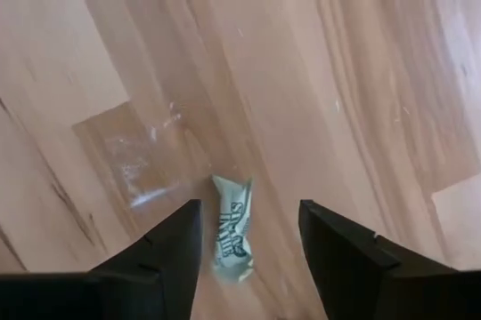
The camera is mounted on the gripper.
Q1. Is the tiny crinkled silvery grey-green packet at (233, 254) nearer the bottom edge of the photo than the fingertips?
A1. Yes

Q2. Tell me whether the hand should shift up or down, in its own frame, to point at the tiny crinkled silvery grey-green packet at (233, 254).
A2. Down

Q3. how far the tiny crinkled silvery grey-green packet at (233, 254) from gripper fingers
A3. About 5.2 centimetres

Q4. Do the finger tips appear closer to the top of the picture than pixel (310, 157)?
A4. No

